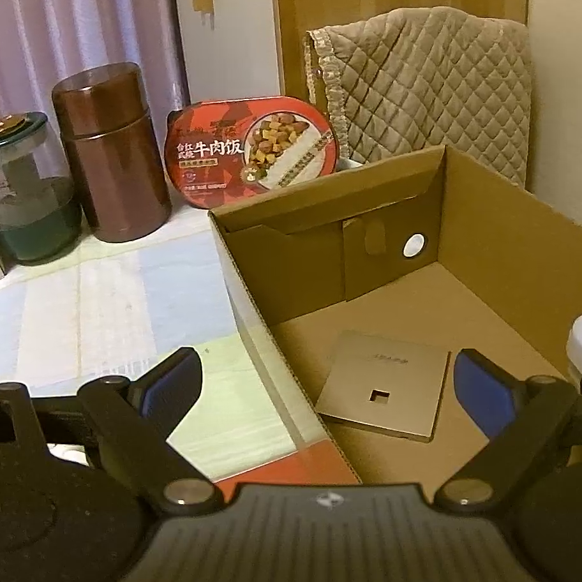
Would you say the flat tan panel at (385,386) is wider than 20 cm? (Y/N) Answer: N.
